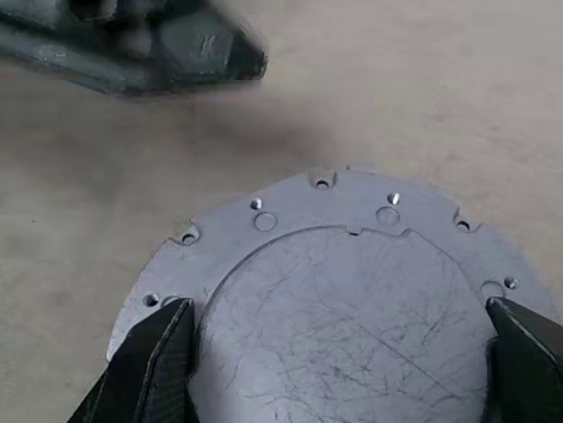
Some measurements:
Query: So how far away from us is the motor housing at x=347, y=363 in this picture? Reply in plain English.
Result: I'd estimate 9.4 centimetres.
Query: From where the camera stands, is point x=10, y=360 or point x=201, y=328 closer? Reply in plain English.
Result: Closer: point x=201, y=328
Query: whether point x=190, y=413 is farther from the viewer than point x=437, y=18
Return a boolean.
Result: False
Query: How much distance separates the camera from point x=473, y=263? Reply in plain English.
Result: 10.8 centimetres from the camera.
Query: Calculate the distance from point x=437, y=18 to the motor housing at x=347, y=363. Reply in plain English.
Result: roughly 15.8 centimetres
